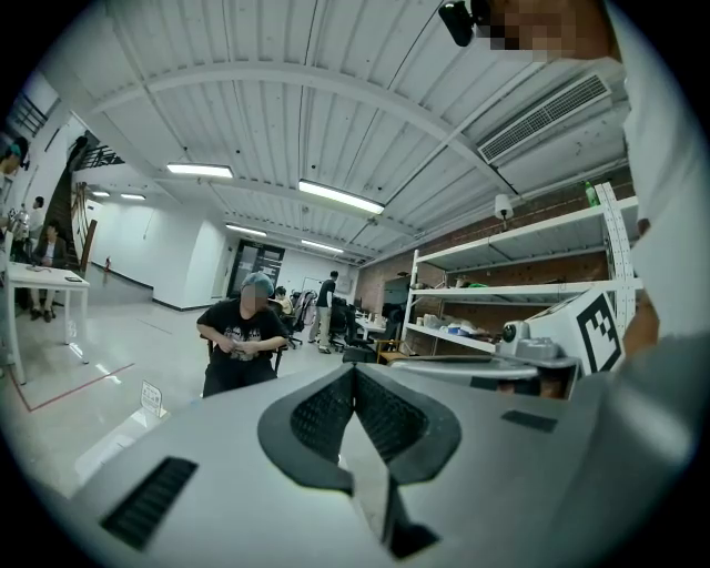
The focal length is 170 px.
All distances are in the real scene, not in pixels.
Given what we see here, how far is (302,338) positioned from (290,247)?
9.335 feet

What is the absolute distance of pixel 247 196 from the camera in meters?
3.043

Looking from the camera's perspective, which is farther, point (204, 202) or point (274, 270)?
point (274, 270)

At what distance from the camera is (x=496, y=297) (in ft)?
4.244

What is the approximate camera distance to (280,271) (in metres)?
5.001

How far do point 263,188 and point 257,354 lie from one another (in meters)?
2.734

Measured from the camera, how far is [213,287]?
4.293 meters

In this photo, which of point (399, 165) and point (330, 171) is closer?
point (399, 165)

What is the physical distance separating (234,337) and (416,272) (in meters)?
2.057

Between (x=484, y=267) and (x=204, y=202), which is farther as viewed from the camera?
(x=204, y=202)

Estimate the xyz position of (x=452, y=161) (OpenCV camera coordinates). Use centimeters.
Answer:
(112.2, -139.2, 150.9)

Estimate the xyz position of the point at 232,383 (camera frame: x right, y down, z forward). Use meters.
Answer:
(-0.829, 0.688, 0.899)

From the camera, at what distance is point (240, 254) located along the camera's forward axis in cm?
482.5

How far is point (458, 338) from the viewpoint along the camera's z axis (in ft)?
4.091

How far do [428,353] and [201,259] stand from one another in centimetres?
551.2

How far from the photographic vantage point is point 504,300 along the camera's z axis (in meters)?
1.282

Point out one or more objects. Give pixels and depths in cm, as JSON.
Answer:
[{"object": "seated person", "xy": [241, 337], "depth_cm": 101.1}]

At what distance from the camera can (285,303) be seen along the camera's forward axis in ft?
10.158
